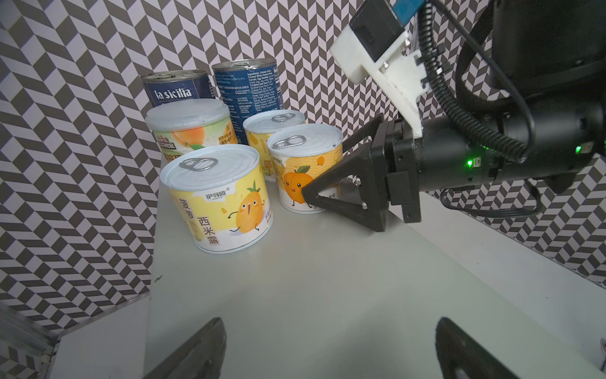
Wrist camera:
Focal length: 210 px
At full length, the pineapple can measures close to 10cm.
